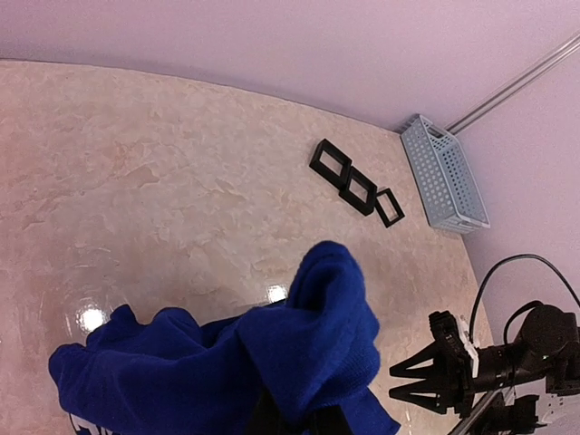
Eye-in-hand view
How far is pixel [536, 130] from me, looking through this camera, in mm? About 644 millimeters from the camera.
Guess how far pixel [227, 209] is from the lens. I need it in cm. Around 41.2 centimeters.
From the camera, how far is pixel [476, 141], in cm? I'd estimate 80.0 centimeters.
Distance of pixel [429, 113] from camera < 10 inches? no
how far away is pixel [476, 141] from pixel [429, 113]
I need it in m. Around 0.187 meters, point to point.
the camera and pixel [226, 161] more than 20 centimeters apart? yes
